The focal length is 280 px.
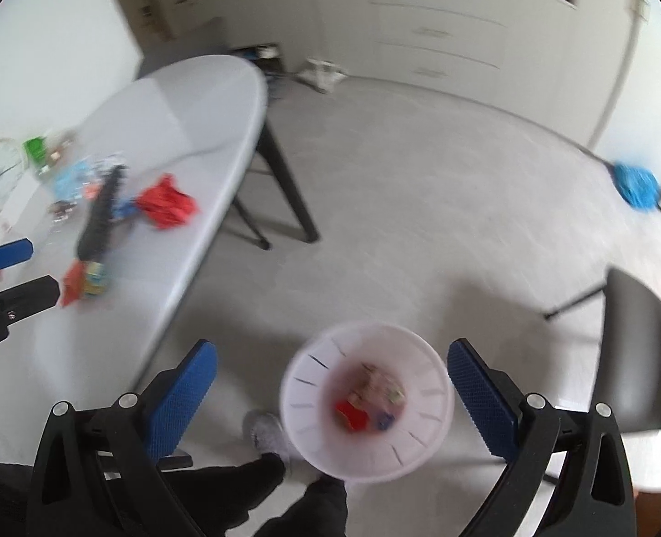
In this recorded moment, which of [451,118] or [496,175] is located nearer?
[496,175]

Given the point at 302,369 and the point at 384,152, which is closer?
the point at 302,369

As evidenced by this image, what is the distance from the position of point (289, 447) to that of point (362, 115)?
1667 mm

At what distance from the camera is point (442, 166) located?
47.69 inches

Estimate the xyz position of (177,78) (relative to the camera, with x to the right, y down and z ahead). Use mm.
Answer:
(-411, -503, 537)

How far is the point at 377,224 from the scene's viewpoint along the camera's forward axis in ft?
3.652

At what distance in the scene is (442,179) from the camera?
117.5 cm

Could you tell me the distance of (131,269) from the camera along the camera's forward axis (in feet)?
0.833

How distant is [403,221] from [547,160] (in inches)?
40.74

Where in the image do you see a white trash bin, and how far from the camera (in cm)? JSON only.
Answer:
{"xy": [369, 400], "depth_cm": 54.8}

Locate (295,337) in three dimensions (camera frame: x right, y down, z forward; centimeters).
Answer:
(-12.2, 23.9, 95.1)

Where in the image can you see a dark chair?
(641, 351)

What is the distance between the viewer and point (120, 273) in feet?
0.834

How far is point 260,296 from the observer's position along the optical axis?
1039 millimetres

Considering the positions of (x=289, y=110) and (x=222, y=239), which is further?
(x=289, y=110)

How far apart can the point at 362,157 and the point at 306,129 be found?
43.1cm

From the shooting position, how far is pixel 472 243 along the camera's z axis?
1.012 meters

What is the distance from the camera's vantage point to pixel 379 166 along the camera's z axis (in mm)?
1260

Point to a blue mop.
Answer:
(635, 184)

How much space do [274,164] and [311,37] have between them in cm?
152.9
